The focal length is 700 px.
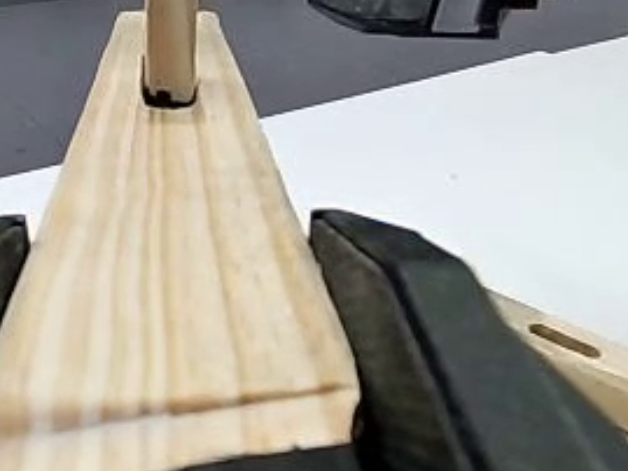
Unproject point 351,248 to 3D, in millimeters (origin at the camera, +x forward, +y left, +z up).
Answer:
(86, -4, -1)

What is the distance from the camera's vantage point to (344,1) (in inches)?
9.99

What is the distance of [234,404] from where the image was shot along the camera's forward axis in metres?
0.07

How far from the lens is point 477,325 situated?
70mm

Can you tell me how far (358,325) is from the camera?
8.1cm

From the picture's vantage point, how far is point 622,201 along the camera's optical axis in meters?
0.52

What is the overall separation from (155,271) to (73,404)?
0.99 inches

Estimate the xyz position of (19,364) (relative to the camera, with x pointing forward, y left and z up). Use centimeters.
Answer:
(7.4, 3.2, -1.4)

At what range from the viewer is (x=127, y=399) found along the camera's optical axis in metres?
0.07

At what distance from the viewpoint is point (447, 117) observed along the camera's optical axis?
650 millimetres

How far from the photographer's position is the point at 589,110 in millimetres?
683

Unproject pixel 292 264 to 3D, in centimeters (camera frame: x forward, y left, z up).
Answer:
(9.5, 0.3, -0.4)

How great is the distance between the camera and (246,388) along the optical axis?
0.07 metres
